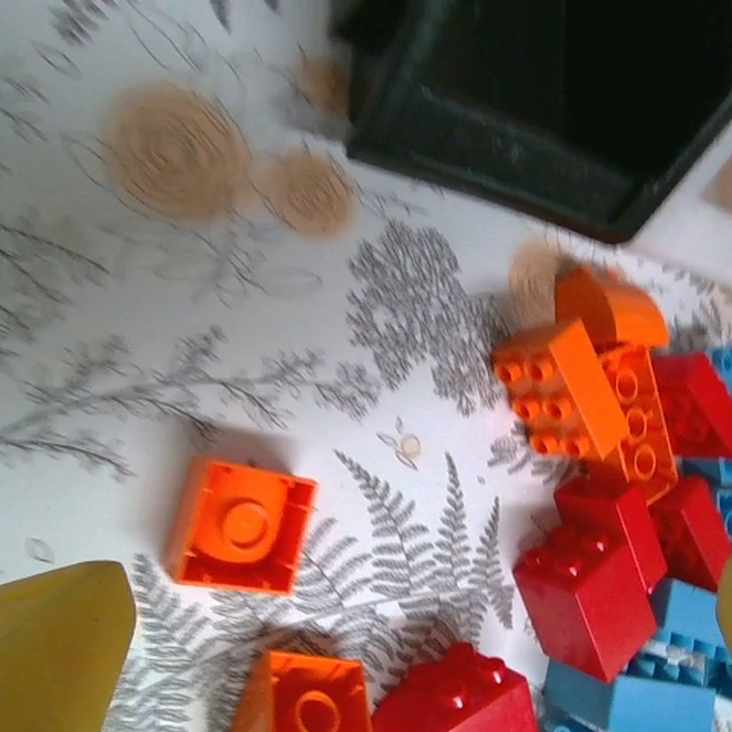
Which horizontal direction in the frame leads the red lego seen at 467,693 to the stray orange brick seen at 241,522?
(1) right
(2) left
2
The black bin seen at 558,110 is where the stray orange brick seen at 241,522 needs to go. Does it have to move closer to the camera or farther from the camera?
(1) closer
(2) farther
2
Hey, in this wrist-cam shot, is the red lego seen at 467,693 down or up from the stray orange brick seen at 241,522?
(1) up
(2) down
2
Would a person carrying the stray orange brick seen at 241,522 over to the black bin seen at 558,110 have to move it toward the right or the left side of the photo?
(1) right
(2) left
1
Estimate the width of the stray orange brick seen at 241,522: is it above 3 inches?
(1) Yes
(2) No
2
vertically in the picture, does the black bin seen at 558,110 go down or up to reach the stray orange brick seen at 241,522?
(1) up
(2) down
2
